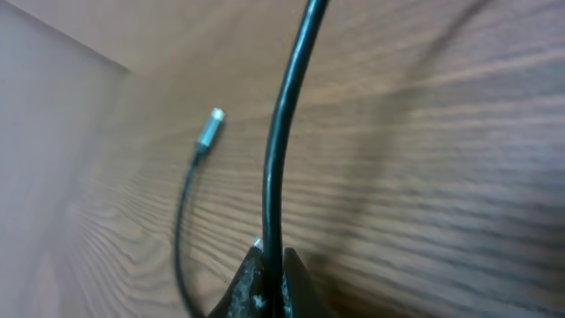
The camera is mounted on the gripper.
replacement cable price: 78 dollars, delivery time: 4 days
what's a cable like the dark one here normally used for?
it's normally used to carry power or data between devices.
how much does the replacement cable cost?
the replacement cable costs 78 dollars.
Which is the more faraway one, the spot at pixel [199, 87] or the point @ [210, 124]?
spot at pixel [199, 87]
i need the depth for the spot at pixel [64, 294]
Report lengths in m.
0.320
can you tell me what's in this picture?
it's a blurry close-up of a dark cable crossing the view, with a light-tipped cable end lying on a brown wood-grain surface.
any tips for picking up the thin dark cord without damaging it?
grip it gently and avoid bending it sharply or yanking on its end.
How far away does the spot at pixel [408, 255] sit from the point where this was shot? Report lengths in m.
0.082
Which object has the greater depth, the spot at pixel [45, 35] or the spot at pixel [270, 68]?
spot at pixel [45, 35]
